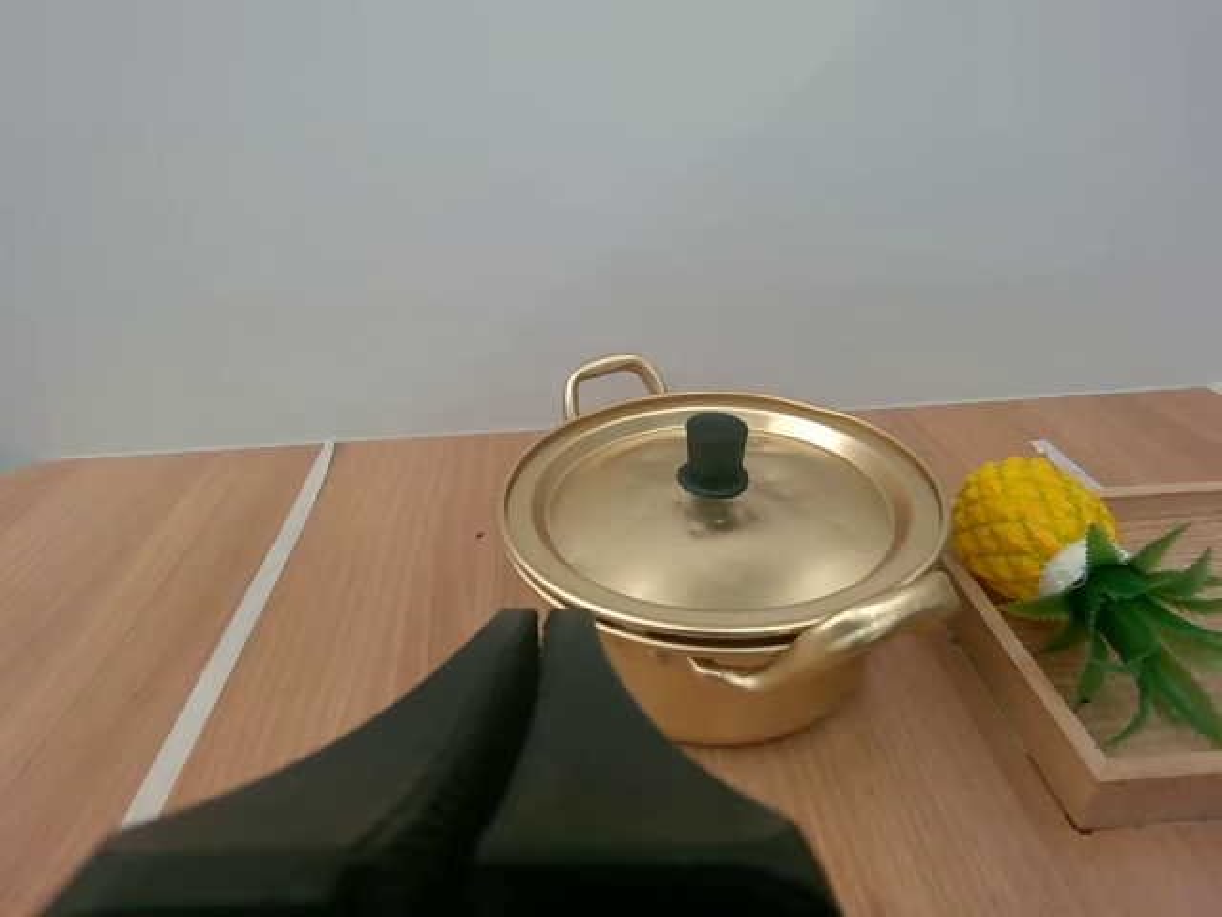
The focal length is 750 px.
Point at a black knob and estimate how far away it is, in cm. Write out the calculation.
Pixel: (715, 472)
Opposite edges: (713, 413), (713, 497)
Apparent span = 497 - 413 = 84 px
Actual span ≈ 3.1 cm
Distance = focal length · actual span / apparent span = 750 · 3.1 / 84 = 27.7 cm
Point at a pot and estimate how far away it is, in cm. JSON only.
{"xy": [749, 539], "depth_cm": 25.8}
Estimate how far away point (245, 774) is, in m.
0.268
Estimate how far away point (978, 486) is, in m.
0.312
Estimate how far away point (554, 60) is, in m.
0.387
